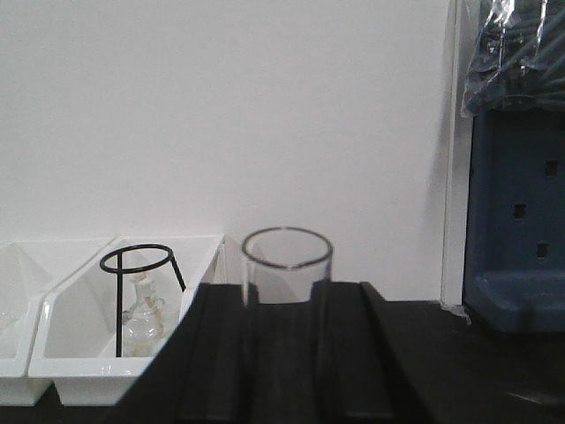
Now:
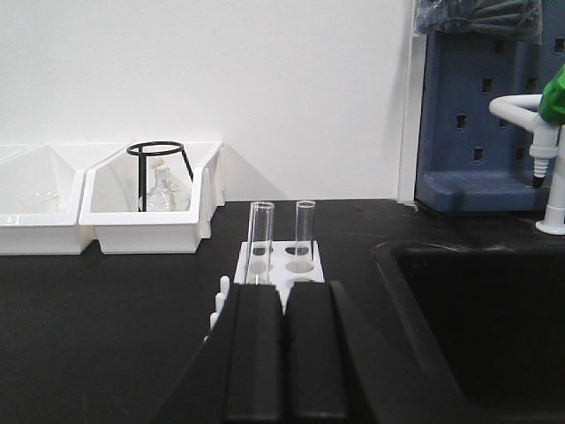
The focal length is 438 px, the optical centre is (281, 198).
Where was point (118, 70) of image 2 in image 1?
[99, 154]
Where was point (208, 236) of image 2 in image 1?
hidden
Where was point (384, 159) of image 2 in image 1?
[422, 254]
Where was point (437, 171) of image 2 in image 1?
[492, 272]
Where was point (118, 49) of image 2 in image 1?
[99, 130]
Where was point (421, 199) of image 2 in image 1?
[472, 305]
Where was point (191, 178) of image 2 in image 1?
[182, 291]
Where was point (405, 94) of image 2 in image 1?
[447, 177]
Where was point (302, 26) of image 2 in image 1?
[319, 100]
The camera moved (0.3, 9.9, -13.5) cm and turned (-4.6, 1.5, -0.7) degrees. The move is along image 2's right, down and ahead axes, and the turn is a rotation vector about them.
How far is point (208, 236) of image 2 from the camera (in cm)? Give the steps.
Same point in image 1: hidden, so can't triangulate
Depth by eye ≈ 63.2 cm
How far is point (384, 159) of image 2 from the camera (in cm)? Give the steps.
Same point in image 1: (422, 254)
Lens distortion: small
With the camera's turn undone = (422, 254) rotated by (4.6, -1.5, 0.7) degrees = (408, 220)
Shift in y = 220 - 159 = 61 px
Pixels from centre = 220 - 198 = 22 px
Depth = (focal length × move down - pixels from centre × move ahead) / shift = (438 × 9.9 - 22 × (-13.5)) / 61 = (4336.2 - (-297)) / 61 = 4633.2 / 61 = 76.0 cm
